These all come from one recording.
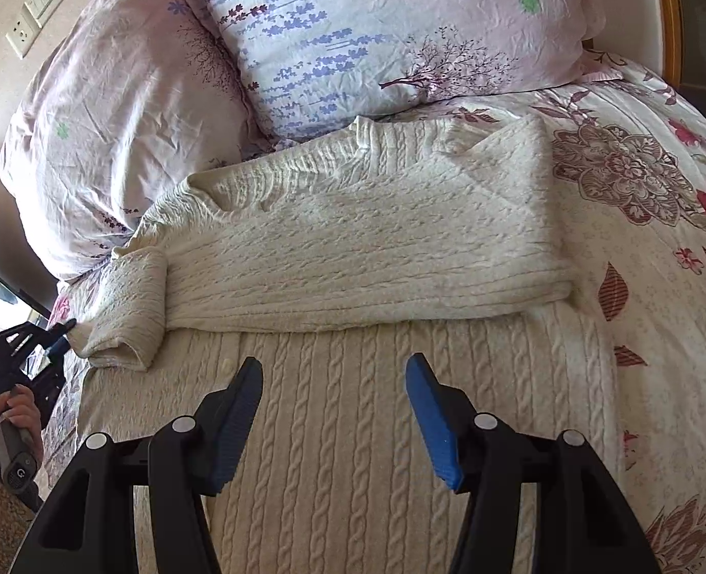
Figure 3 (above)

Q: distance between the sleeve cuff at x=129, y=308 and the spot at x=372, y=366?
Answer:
Around 22.0 centimeters, point to point.
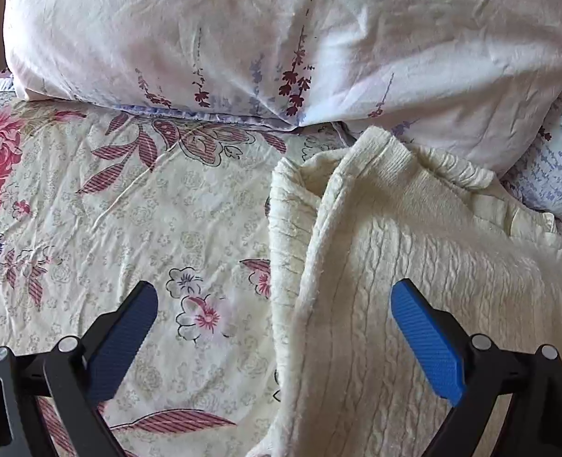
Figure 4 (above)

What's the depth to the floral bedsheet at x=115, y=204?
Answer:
Approximately 15.5 centimeters.
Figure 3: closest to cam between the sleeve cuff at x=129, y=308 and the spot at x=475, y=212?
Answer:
It's the spot at x=475, y=212.
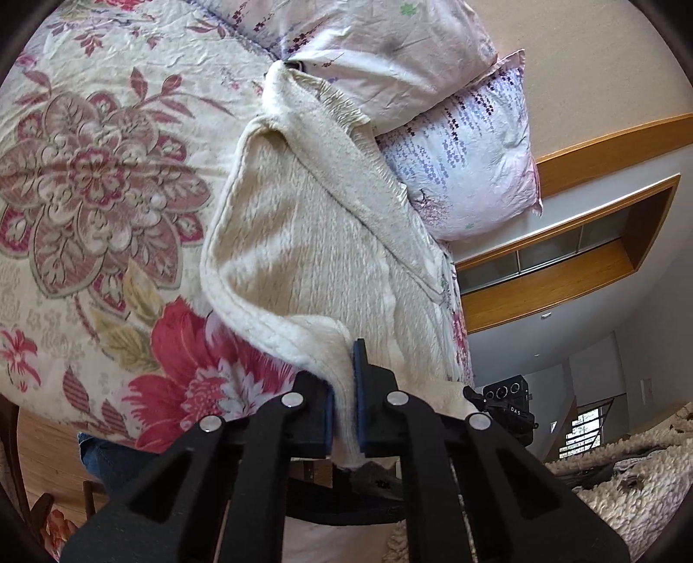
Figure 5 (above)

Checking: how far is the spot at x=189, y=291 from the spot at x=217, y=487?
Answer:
My estimate is 10.1 centimeters.
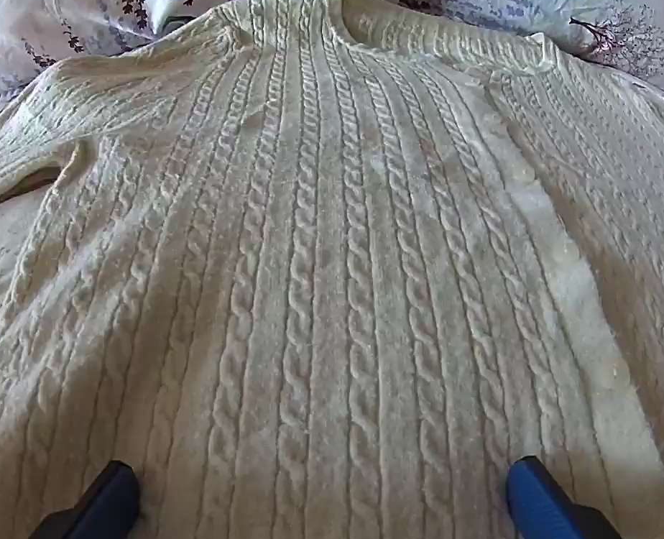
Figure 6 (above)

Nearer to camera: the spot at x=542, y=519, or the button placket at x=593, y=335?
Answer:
The spot at x=542, y=519, by the look of it.
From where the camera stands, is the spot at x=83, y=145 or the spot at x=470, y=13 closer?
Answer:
The spot at x=83, y=145 sits closer.
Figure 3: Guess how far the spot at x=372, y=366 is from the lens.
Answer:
The camera is 16.3 centimeters from the spot at x=372, y=366.
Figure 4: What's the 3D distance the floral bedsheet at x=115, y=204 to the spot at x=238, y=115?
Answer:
Roughly 10.9 centimeters in a straight line.
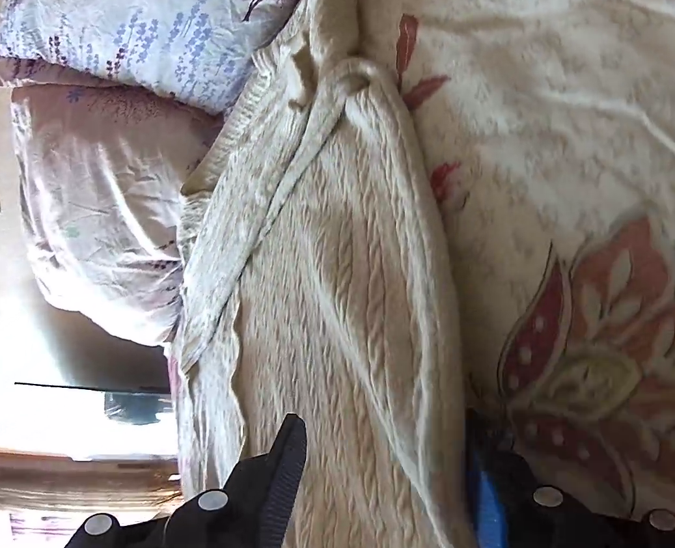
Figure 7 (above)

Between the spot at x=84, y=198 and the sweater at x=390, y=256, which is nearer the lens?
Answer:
The sweater at x=390, y=256, I think.
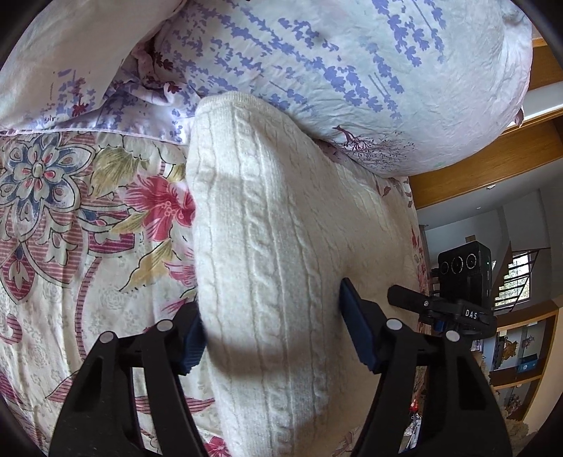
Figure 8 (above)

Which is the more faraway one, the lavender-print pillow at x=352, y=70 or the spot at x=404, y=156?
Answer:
The spot at x=404, y=156 is further away.
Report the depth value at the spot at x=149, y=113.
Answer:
That's 10.5 centimeters.
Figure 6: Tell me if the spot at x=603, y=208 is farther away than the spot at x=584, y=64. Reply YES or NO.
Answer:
NO
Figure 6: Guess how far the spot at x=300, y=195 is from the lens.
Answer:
Maybe 17.0 centimeters.
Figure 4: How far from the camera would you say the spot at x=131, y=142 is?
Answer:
I'd estimate 17.7 centimeters.
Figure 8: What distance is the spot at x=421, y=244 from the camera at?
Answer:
Roughly 44.9 centimeters.
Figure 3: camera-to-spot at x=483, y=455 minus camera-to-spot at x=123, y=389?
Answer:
Close to -15.0 centimeters.
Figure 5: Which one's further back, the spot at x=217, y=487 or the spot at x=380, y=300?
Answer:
The spot at x=380, y=300 lies farther out.
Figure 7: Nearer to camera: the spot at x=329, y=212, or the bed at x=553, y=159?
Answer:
Pretty sure it's the bed at x=553, y=159.
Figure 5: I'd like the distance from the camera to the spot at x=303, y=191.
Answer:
The depth is 22.3 centimeters.
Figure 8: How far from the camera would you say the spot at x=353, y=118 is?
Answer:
Roughly 14.8 centimeters from the viewpoint.
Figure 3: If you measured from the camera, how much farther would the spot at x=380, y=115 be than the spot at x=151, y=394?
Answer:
By about 9.1 centimeters.
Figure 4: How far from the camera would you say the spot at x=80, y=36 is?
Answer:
It's 11.5 centimeters away.
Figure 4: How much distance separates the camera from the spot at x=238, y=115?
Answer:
Maybe 19.9 centimeters.
